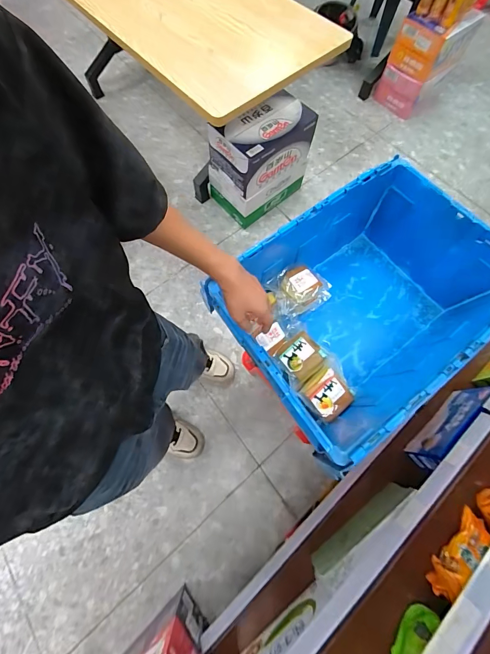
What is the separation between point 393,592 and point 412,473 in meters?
0.34

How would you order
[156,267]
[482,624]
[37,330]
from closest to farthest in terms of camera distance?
[37,330] → [482,624] → [156,267]

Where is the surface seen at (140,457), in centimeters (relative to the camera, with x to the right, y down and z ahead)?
(-19.3, 21.4, 65.7)

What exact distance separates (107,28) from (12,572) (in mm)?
1813

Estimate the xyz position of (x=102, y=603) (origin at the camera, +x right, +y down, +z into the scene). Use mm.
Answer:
(-454, 809, 1239)

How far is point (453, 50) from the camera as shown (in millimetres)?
1556

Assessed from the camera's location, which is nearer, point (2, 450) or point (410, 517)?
point (2, 450)

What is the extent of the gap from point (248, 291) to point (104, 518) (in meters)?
1.12

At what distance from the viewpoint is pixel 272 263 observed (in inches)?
31.67

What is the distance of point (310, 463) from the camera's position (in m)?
1.32

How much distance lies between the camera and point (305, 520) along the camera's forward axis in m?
1.24

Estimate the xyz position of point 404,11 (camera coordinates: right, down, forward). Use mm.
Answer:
(1005, -1984, 1679)

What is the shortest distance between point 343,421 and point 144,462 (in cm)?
42.4

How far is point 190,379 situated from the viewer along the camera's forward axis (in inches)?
31.14

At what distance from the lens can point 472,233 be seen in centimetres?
76.2

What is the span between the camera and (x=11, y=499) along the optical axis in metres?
0.31

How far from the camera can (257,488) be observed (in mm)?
1312

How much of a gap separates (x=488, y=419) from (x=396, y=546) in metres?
0.39

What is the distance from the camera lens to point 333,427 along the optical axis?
79.6 centimetres

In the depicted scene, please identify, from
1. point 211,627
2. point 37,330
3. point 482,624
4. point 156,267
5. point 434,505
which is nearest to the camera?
point 37,330

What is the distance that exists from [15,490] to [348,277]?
929 mm

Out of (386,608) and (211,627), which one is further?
(211,627)

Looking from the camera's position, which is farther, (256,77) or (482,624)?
(256,77)
